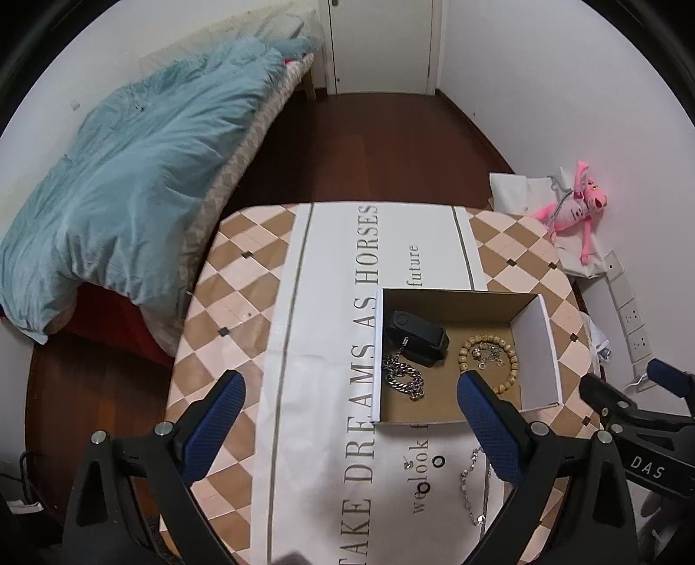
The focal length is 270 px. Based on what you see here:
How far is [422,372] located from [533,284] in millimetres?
214

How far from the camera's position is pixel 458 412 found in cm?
24.3

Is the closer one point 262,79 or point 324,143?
point 262,79

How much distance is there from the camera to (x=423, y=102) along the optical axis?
1.685 meters

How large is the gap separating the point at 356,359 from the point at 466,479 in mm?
181

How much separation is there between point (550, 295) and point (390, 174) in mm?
1020

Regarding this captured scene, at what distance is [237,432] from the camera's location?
9.51 inches

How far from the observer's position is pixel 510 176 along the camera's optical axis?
796 millimetres

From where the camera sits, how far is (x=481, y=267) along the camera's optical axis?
0.331 metres

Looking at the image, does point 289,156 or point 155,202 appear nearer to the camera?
point 155,202

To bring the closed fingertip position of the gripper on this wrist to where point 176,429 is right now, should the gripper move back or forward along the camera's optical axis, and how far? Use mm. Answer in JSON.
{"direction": "back", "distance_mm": 66}

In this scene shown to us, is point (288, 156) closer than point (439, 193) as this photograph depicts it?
No

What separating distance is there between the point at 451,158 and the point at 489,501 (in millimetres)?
1460

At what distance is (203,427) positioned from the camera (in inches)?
2.76

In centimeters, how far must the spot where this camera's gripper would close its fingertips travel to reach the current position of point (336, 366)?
15.3

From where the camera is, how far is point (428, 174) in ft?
3.756

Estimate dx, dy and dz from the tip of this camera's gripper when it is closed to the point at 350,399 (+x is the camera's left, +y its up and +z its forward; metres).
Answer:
(-0.002, -0.071, 0.129)

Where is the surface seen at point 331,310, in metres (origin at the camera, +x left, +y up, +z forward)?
(0.021, -0.017, 0.311)

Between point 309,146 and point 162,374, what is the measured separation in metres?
1.314

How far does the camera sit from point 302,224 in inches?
15.08

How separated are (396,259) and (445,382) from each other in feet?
0.549

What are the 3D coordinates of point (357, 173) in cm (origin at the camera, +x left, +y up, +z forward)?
(-4.0, 56.8, 115.2)

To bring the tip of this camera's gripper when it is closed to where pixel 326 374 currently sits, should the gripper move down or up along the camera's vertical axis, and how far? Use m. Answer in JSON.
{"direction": "down", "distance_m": 0.049}

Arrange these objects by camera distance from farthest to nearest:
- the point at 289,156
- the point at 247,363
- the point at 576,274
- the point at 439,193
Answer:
the point at 289,156 → the point at 439,193 → the point at 576,274 → the point at 247,363

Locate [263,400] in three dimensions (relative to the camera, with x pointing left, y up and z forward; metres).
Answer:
(0.092, -0.112, 0.260)

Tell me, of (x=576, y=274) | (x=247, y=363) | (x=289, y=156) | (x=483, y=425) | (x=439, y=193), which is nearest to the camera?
(x=483, y=425)

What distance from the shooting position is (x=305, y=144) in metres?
1.325
